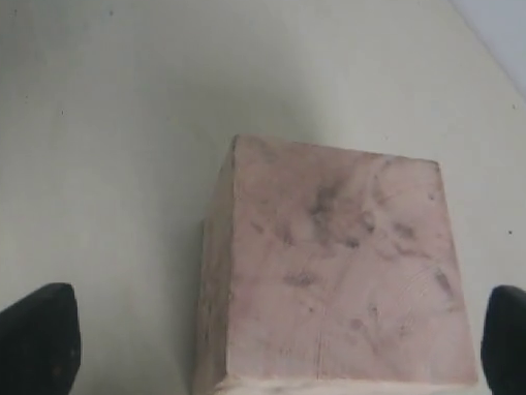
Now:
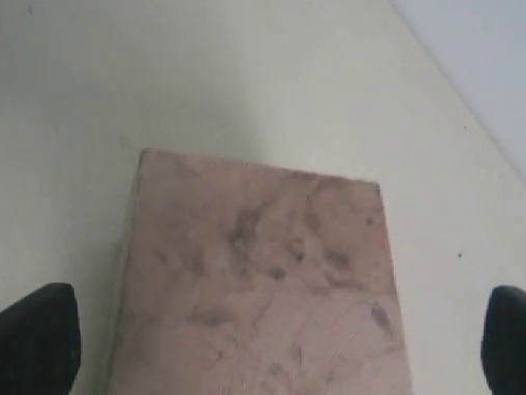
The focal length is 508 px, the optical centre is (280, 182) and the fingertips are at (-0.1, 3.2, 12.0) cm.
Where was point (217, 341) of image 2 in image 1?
[308, 299]
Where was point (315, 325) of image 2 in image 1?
[387, 287]
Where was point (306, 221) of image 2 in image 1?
[375, 197]
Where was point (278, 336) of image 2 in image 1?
[357, 296]
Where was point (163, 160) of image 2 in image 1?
[252, 144]
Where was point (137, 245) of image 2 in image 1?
[239, 218]
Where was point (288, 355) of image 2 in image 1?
[366, 312]
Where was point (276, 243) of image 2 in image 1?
[350, 216]
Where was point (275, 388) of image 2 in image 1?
[356, 339]
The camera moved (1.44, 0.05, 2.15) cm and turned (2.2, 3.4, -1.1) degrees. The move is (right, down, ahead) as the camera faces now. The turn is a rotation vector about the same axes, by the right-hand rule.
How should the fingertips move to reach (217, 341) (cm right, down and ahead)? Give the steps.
Same point in image 1: (308, 299)
Lens distortion: small
With the camera's turn undone = (308, 299) rotated by (-2.2, -3.4, 1.1) degrees = (275, 320)
Shift in x = 275 - 217 = 58 px
Pixels from centre = 275 - 280 = -5 px
Depth = (focal length * move right - pixels from centre * move ahead) / shift = (508 * 1.44 - (-5) * 2.15) / 58 = (731.52 - (-10.75)) / 58 = 742.27 / 58 = 12.8 cm
Right of the camera = (x - centre x) * depth / focal length = (217 - 280) * 12.8 / 508 = -1.6 cm
Down from the camera = (y - centre y) * depth / focal length = (341 - 182) * 12.8 / 508 = 4.0 cm
Offset = (right, down, depth) - fingertips = (-1.6, 4.0, 12.8) - (-0.1, 3.2, 12.0) = (-1.5, 0.8, 0.8) cm
Would closing now pinch that exact spot? maybe
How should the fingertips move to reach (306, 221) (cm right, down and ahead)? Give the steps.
Same point in image 1: (375, 197)
Lens distortion: small
With the camera's turn undone = (375, 197) rotated by (-2.2, -3.4, 1.1) degrees = (344, 218)
Shift in x = 344 - 306 = 38 px
Pixels from centre = 344 - 280 = 64 px
Depth = (focal length * move right - pixels from centre * move ahead) / shift = (508 * 1.44 - 64 * 2.15) / 38 = (731.52 - 137.6) / 38 = 593.92 / 38 = 15.6 cm
Right of the camera = (x - centre x) * depth / focal length = (306 - 280) * 15.6 / 508 = 0.8 cm
Down from the camera = (y - centre y) * depth / focal length = (221 - 182) * 15.6 / 508 = 1.2 cm
Offset = (right, down, depth) - fingertips = (0.8, 1.2, 15.6) - (-0.1, 3.2, 12.0) = (0.9, -2.0, 3.6) cm
Would closing now pinch that exact spot? no
